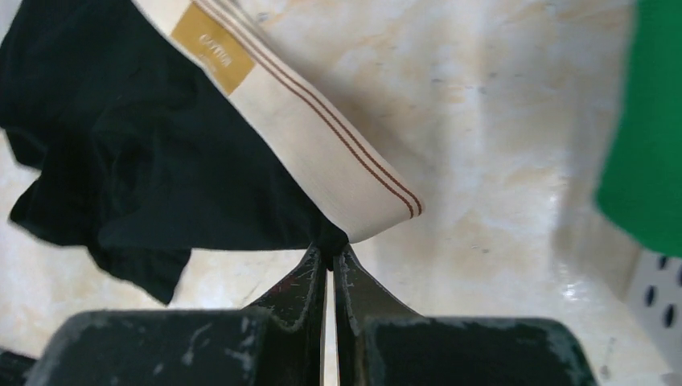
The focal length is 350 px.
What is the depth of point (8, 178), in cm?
30.3
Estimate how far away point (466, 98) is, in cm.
16.1
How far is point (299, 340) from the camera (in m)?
0.045
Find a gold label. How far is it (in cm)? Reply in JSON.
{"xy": [199, 34], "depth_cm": 18.1}
